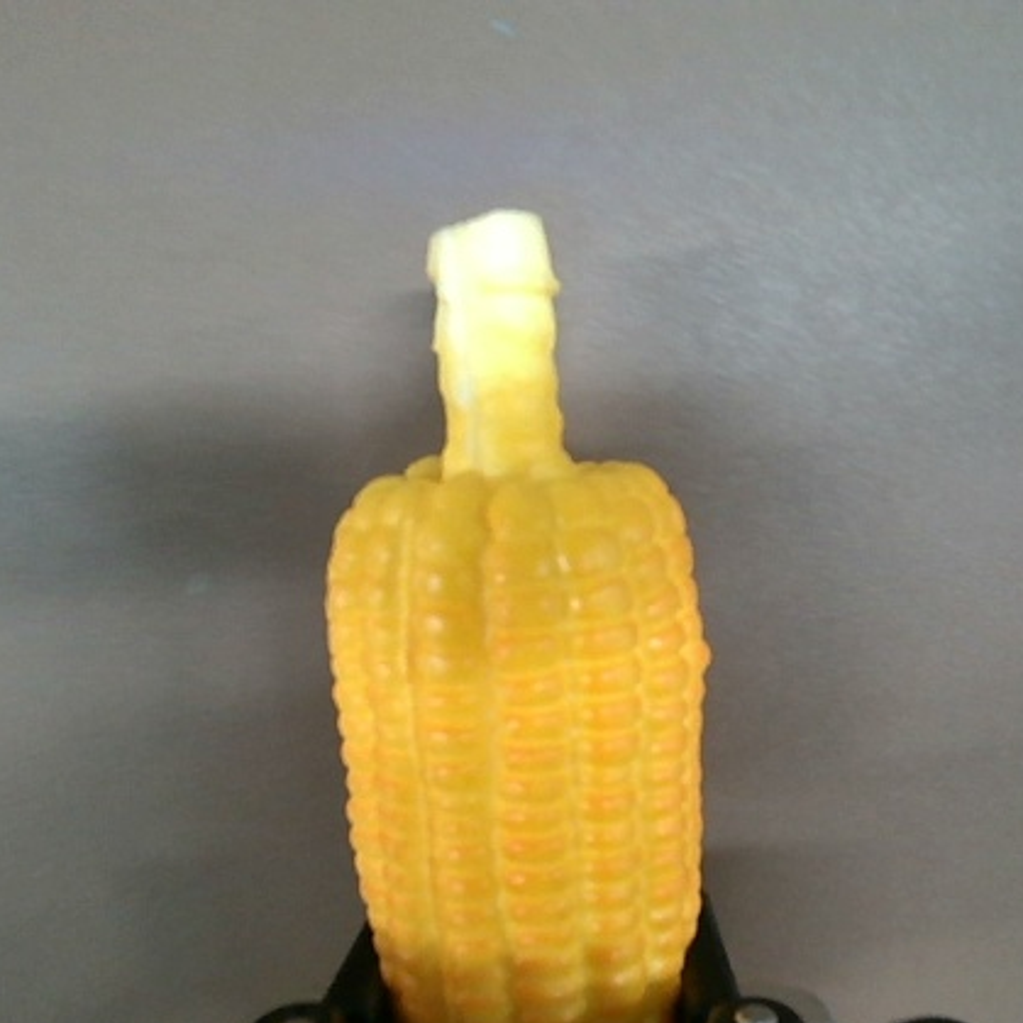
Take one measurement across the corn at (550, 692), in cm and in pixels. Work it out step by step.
True size: about 4.7 cm
Edge pixels: (335, 692), (701, 692)
Apparent size = 701 - 335 = 366 px
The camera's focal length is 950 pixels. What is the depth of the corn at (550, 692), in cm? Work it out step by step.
Distance = focal length * true size / apparent size = 950 * 4.7 / 366 = 12.2 cm
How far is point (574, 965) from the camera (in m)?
0.121
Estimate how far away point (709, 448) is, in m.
0.155
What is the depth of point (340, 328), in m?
0.149
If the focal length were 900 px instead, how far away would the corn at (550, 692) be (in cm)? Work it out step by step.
Distance = focal length * true size / apparent size = 900 * 4.7 / 366 = 11.6 cm
